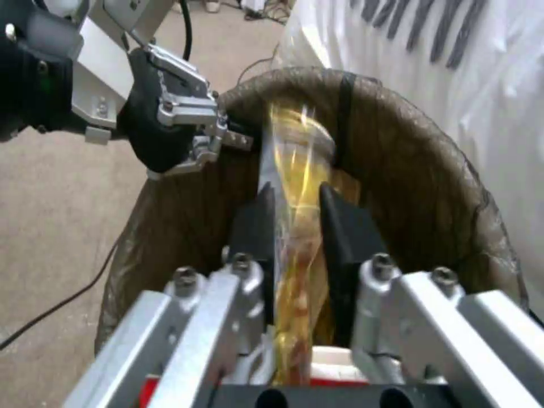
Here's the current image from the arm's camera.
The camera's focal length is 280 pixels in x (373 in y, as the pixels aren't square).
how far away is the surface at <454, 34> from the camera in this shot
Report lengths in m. 0.425
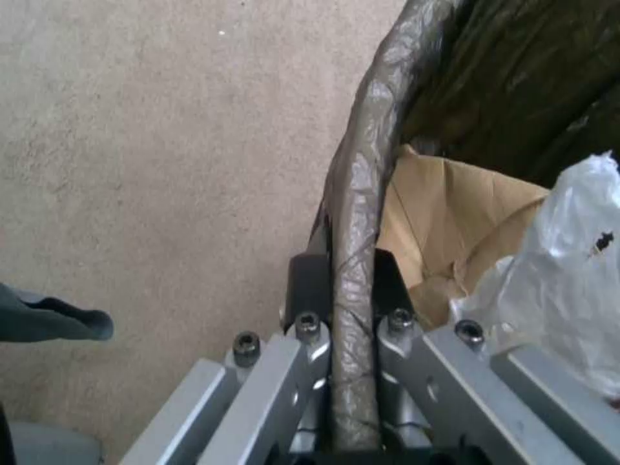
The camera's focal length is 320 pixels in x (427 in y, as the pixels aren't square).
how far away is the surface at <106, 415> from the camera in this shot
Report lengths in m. 0.348
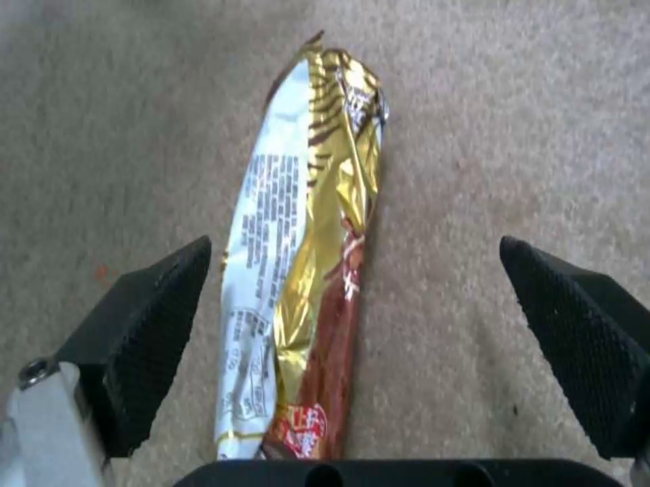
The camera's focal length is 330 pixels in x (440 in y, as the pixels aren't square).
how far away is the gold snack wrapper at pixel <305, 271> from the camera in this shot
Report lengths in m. 0.135
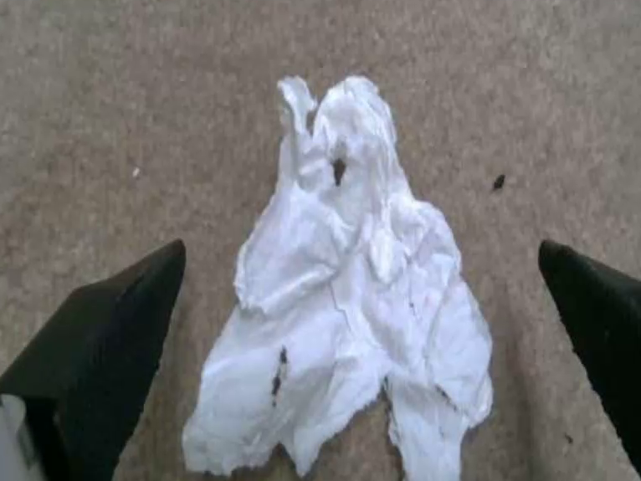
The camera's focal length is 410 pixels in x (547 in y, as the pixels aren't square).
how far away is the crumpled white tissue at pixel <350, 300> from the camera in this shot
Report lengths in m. 0.118
